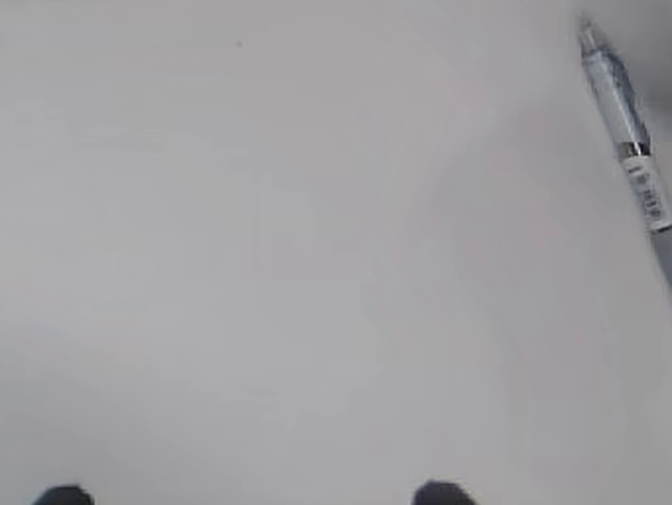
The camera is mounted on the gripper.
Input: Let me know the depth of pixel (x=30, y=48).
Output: 0.387 metres
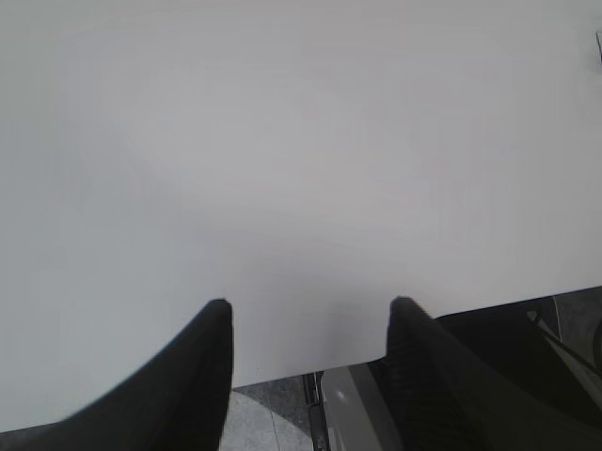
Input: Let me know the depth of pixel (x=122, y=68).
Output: 0.351 metres
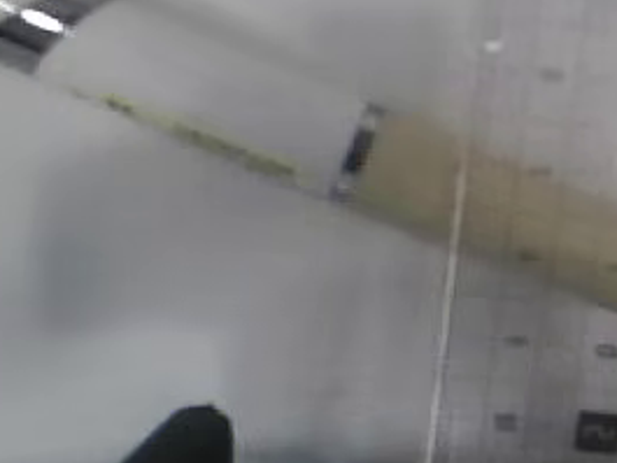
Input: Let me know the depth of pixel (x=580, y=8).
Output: 0.117 metres
